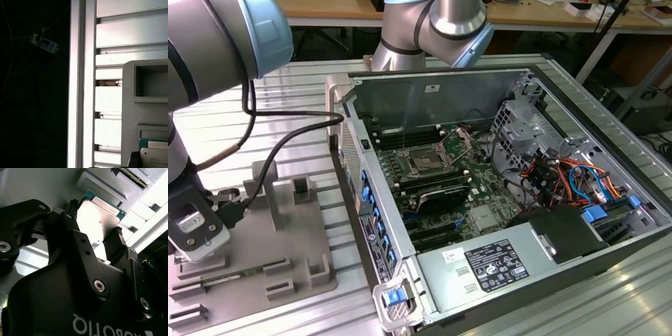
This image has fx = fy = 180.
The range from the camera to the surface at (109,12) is 8.4 inches.
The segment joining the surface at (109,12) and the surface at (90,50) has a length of 2.0 inches.
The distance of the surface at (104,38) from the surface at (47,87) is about 38.1 inches.
